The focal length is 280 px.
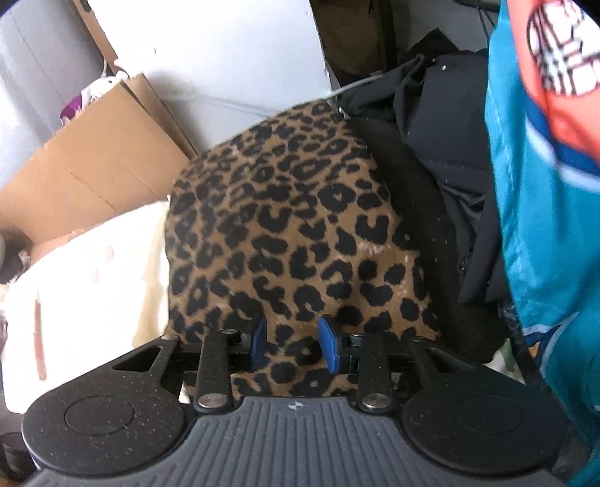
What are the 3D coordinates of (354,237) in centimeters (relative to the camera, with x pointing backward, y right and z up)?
(-20.0, 3.6, 1.4)

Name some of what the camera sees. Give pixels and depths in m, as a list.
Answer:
- teal garment (544, 225): 0.102 m
- cardboard box (94, 176): 0.335 m
- leopard garment (285, 232): 0.208 m

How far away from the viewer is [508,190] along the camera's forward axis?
116 mm

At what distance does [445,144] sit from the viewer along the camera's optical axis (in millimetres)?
218

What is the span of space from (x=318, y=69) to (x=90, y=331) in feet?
1.443

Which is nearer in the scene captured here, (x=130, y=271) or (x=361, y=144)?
(x=361, y=144)

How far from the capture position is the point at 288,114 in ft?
0.935

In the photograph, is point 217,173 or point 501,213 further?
point 217,173

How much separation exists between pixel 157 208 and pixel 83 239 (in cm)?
20.1

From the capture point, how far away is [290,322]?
186 millimetres

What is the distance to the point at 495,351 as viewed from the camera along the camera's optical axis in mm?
177

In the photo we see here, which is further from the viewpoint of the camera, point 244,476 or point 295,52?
point 295,52

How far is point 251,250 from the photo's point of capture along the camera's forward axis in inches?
8.00

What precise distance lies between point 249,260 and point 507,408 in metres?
0.181

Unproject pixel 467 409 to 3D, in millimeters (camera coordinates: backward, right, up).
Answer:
(-50, 38, -35)

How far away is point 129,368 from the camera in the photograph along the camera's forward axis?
6.7 centimetres

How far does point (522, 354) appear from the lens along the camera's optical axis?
0.519 feet

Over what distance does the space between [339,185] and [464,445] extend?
0.206 metres
